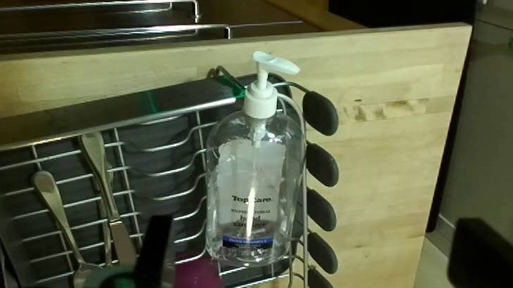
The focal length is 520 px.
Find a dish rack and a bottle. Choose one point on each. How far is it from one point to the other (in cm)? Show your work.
Dish rack: at (150, 115), depth ~ 46.5 cm
Bottle: at (256, 140), depth ~ 48.0 cm
Gap in the image plane ~ 9.9 cm
Depth gap = 48.0 - 46.5 = 1.5 cm
Total distance = sqrt(gap in the image plane**2 + depth gap**2) = sqrt(9.9**2 + 1.5**2) = 10.0 cm
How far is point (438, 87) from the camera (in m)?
0.680
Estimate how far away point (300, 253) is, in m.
0.671
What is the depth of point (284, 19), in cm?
73.5
